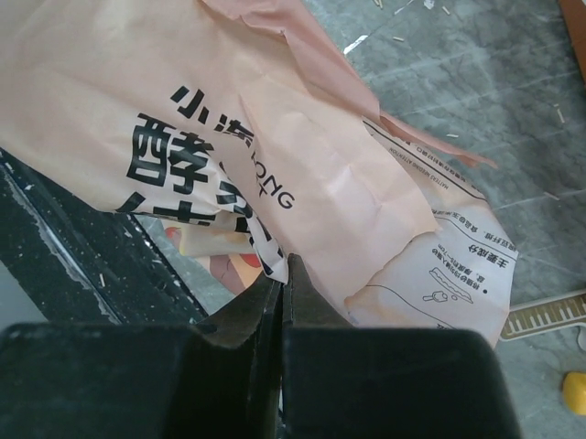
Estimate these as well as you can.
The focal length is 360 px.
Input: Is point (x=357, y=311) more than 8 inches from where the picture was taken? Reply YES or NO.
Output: NO
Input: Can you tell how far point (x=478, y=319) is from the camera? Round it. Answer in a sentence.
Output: It's 6 inches away.
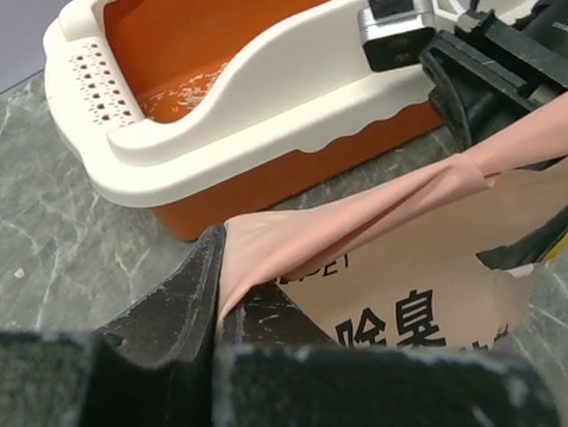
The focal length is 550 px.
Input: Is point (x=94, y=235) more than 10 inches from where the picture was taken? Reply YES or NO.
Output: YES
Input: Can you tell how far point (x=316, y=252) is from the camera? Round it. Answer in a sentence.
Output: It's 5 inches away.
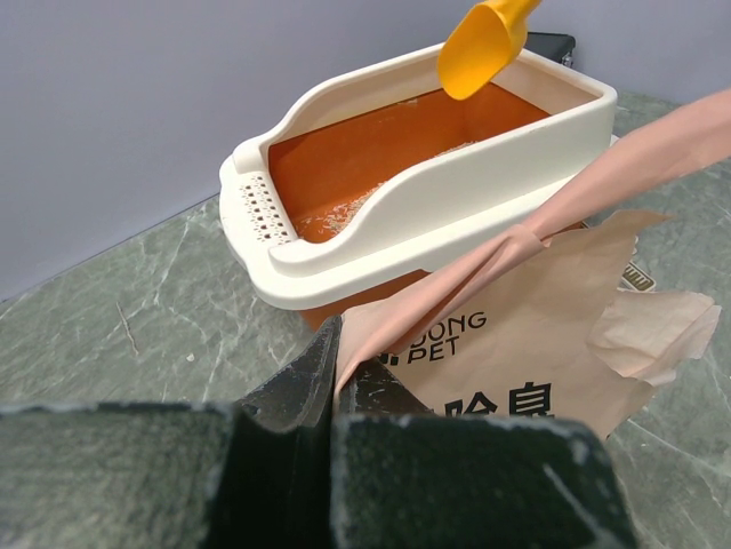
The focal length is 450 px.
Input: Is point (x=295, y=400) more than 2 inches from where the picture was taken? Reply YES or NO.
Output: YES
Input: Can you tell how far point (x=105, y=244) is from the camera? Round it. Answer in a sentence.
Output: It's 26 inches away.
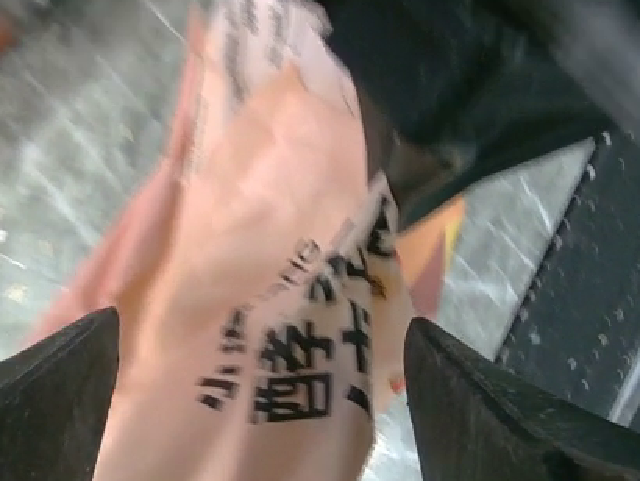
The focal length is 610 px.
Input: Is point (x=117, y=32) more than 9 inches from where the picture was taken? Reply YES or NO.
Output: YES
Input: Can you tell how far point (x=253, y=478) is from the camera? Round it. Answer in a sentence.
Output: It's 5 inches away.
